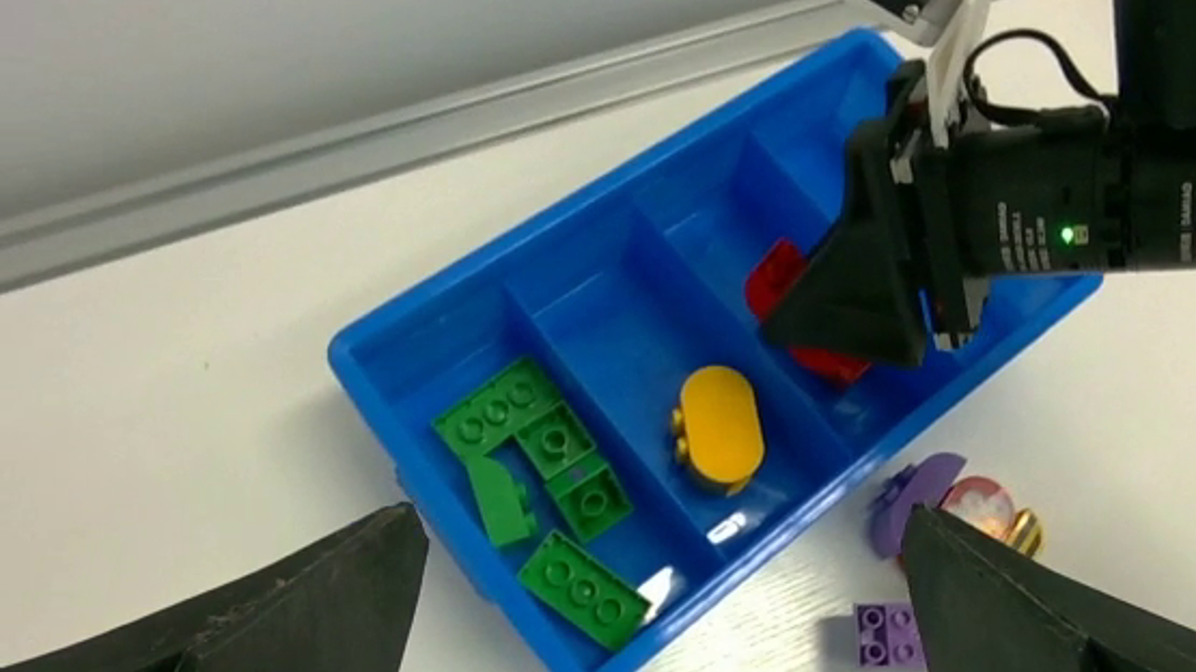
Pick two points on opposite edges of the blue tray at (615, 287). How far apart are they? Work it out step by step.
Real size ≈ 19.3 cm
Edge pixels: (584, 190), (839, 497)
Apparent size = √((839 − 584)² + (497 − 190)²) = 399 px
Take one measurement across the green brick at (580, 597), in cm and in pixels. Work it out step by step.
Real size ≈ 3.2 cm
Edge pixels: (564, 618), (604, 567)
Apparent size = √((604 − 564)² + (618 − 567)²) = 65 px
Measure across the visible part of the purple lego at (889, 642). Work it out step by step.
Real size ≈ 3.0 cm
Edge pixels: (887, 604), (891, 666)
Apparent size = √((891 − 887)² + (666 − 604)²) = 62 px
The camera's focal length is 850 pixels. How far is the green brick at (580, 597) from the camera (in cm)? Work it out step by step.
Depth = focal length × real size / apparent size = 850 × 3.2 / 65 = 41.8 cm
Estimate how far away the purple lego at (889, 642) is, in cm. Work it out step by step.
Depth = focal length × real size / apparent size = 850 × 3.0 / 62 = 41.1 cm
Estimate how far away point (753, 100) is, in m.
0.45
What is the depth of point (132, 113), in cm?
45.6
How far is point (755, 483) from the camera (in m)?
0.46
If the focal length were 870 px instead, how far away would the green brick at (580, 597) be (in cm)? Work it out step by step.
Depth = focal length × real size / apparent size = 870 × 3.2 / 65 = 42.8 cm
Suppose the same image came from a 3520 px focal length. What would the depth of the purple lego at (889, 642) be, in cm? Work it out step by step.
Depth = focal length × real size / apparent size = 3520 × 3.0 / 62 = 170.3 cm
